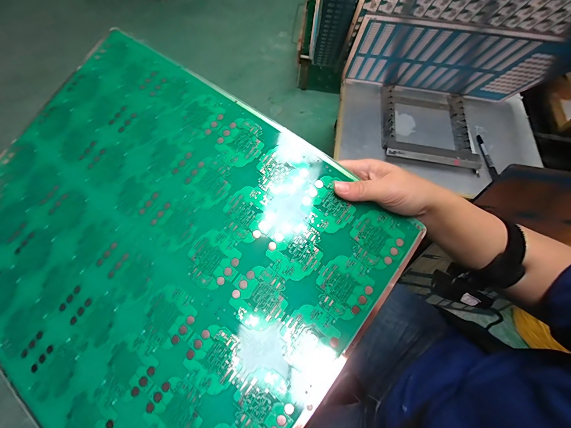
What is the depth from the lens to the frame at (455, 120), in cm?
58.2
